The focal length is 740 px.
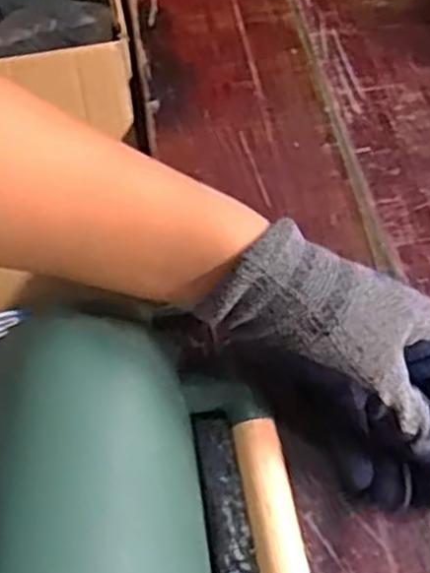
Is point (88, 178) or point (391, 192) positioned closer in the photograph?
point (88, 178)

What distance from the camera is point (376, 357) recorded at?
0.330 m

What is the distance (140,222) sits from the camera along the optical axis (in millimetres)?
326

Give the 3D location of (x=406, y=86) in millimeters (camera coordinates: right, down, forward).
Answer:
(136, -142, 513)

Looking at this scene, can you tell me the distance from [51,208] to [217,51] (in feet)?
0.855

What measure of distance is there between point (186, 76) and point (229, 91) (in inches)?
1.29

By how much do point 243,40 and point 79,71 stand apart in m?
0.123

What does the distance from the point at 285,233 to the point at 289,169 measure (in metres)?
0.165

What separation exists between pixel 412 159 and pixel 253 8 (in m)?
0.172

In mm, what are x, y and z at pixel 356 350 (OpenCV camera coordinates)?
(61, 27, 328)

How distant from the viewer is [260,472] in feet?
1.239

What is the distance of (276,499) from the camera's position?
1.226 feet

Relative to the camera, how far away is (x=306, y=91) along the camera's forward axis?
0.512 m

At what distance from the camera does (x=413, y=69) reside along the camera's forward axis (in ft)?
1.705

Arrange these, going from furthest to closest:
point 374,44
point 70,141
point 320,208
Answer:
point 374,44
point 320,208
point 70,141

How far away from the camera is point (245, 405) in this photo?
0.387 metres

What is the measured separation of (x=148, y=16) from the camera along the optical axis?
536mm

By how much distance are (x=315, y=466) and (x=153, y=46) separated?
0.314 meters

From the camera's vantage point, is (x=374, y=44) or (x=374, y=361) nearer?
(x=374, y=361)

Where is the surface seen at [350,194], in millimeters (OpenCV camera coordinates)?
(88, -60, 476)

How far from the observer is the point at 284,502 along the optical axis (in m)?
0.375

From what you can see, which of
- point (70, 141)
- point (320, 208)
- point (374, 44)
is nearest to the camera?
point (70, 141)
